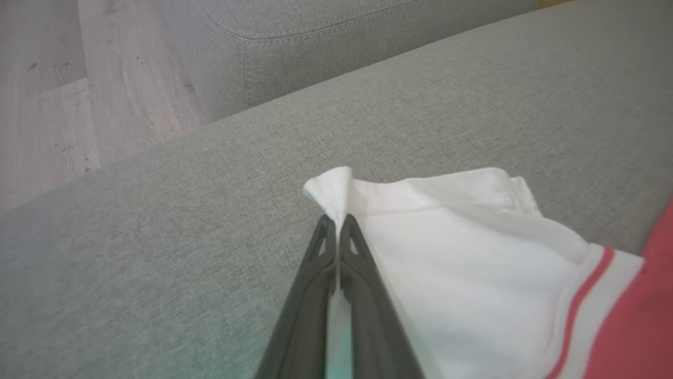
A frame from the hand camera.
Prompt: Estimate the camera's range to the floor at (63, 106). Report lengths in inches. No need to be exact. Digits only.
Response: 25

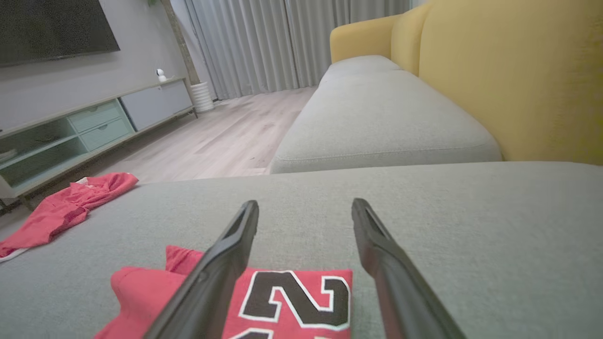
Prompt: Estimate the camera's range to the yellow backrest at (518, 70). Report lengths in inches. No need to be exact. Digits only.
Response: 18

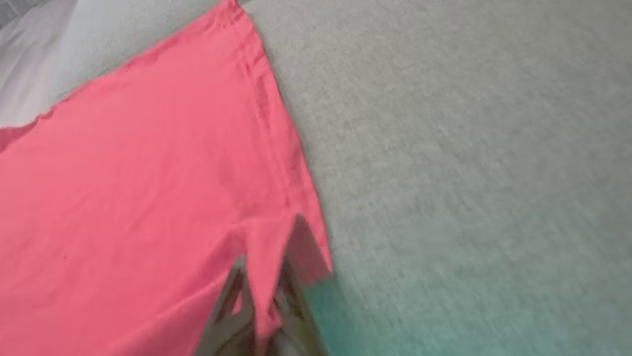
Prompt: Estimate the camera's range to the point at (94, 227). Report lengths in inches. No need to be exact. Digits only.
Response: 7

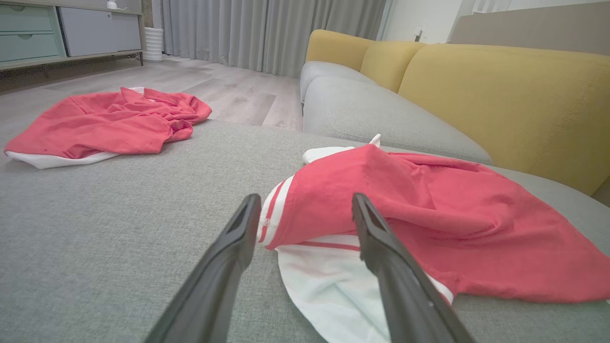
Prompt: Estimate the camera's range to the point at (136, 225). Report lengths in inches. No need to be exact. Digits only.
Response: 8

